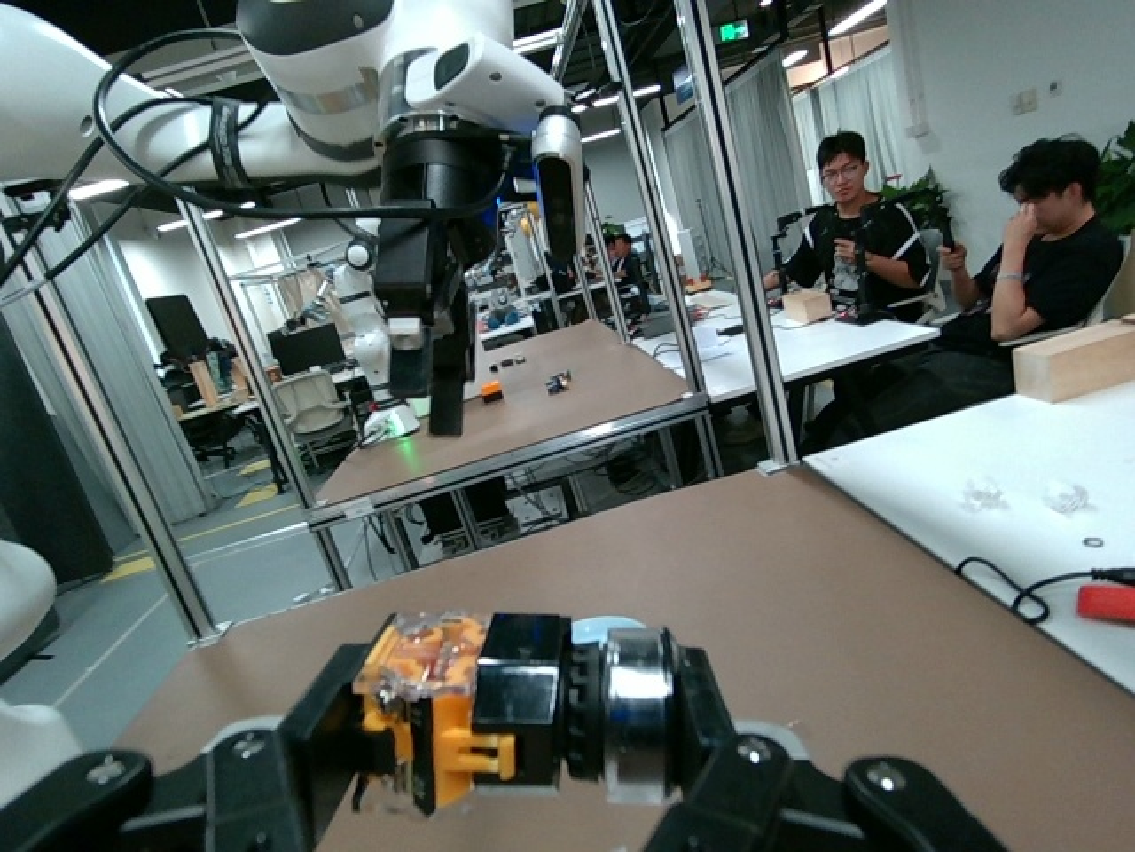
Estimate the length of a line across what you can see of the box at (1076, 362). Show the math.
Physical size ≈ 12.0 cm
Opposite edges: (1068, 332), (1084, 392)
Size in pixels = √((1084 − 1068)² + (392 − 332)²) = 62 px
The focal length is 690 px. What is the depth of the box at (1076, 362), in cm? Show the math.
Depth = focal length × physical size ÷ size in pixels = 690 × 12.0 ÷ 62 = 133.5 cm
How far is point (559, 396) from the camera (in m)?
2.47
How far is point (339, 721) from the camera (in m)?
0.13
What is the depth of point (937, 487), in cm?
108.2
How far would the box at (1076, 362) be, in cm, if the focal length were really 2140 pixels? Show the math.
Depth = focal length × physical size ÷ size in pixels = 2140 × 12.0 ÷ 62 = 414.2 cm
